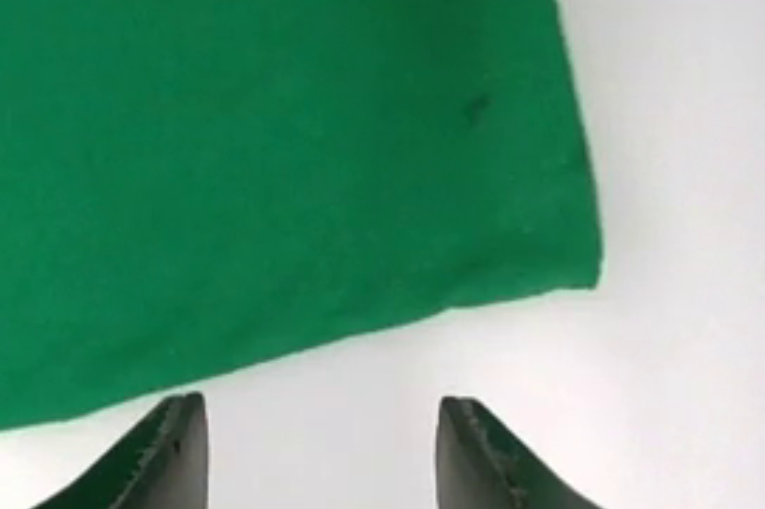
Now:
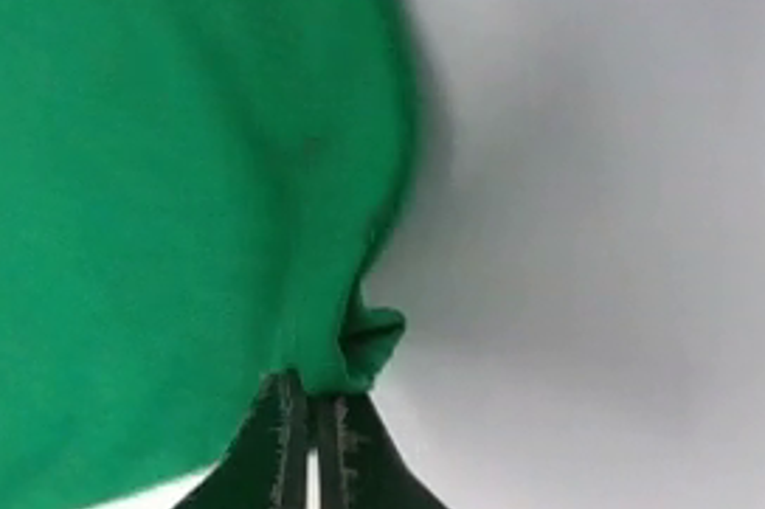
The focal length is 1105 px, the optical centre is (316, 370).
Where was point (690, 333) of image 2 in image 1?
[687, 290]
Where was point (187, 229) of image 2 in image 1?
[346, 184]
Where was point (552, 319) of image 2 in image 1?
[601, 274]
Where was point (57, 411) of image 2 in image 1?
[170, 316]
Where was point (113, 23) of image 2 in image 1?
[328, 30]
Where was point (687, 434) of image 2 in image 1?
[671, 355]
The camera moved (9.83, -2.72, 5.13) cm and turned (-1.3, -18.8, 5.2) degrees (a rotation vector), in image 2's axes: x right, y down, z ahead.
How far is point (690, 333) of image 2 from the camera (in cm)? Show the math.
Same point in image 1: (687, 290)
Lens distortion: small
With the camera's turn undone = (687, 290) rotated by (1.3, 18.8, -5.2) degrees = (1148, 188)
Shift in x = 1148 - 690 = 458 px
Pixels from centre = 1148 - 316 = 832 px
Depth = (focal length * move right - pixels from centre * move ahead) / shift = (1105 * 9.83 - 832 * 5.13) / 458 = (10862.15 - 4268.16) / 458 = 6593.99 / 458 = 14.4 cm
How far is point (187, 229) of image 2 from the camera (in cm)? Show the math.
Same point in image 1: (346, 184)
Lens distortion: small
With the camera's turn undone = (346, 184) rotated by (1.3, 18.8, -5.2) degrees = (706, 126)
Shift in x = 706 - 187 = 519 px
Pixels from centre = 706 - 316 = 390 px
Depth = (focal length * move right - pixels from centre * move ahead) / shift = (1105 * 9.83 - 390 * 5.13) / 519 = (10862.15 - 2000.7) / 519 = 8861.45 / 519 = 17.1 cm
